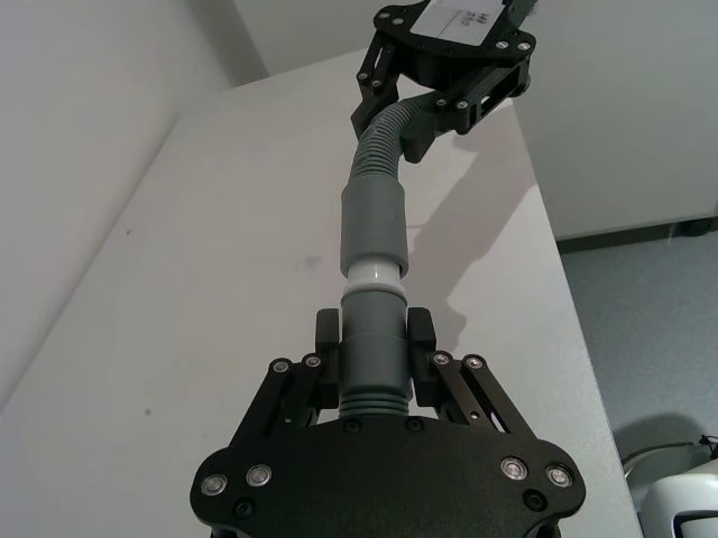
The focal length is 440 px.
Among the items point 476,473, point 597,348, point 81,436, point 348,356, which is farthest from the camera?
point 597,348

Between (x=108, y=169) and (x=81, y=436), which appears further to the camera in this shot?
(x=108, y=169)

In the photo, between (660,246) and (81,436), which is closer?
(81,436)

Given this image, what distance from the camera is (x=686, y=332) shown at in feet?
3.486

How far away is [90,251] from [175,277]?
7.67 inches

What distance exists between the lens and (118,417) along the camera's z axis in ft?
1.205

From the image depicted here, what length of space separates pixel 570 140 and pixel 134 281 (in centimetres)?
97.9

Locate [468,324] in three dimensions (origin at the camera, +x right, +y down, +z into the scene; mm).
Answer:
(81, 47, 334)

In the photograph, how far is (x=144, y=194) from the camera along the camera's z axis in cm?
62.6

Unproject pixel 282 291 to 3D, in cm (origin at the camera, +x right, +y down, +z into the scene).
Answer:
(-7.4, 2.8, 41.7)

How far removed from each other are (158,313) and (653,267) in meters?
1.271

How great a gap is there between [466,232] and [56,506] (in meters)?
0.391

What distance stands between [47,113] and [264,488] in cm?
62.1

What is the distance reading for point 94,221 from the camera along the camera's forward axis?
1.952ft

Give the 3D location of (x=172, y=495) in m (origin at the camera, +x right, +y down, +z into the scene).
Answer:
(-0.134, 0.167, 0.312)

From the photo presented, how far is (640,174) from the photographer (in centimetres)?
107.8

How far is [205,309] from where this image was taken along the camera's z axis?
0.430 metres

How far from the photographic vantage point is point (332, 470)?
102mm

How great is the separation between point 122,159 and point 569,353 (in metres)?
0.647

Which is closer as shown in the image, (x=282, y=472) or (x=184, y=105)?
(x=282, y=472)

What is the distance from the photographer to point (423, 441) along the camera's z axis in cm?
10.8

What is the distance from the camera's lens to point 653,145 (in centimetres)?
101.9

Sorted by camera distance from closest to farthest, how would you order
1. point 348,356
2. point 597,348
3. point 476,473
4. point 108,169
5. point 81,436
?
point 476,473, point 348,356, point 81,436, point 108,169, point 597,348
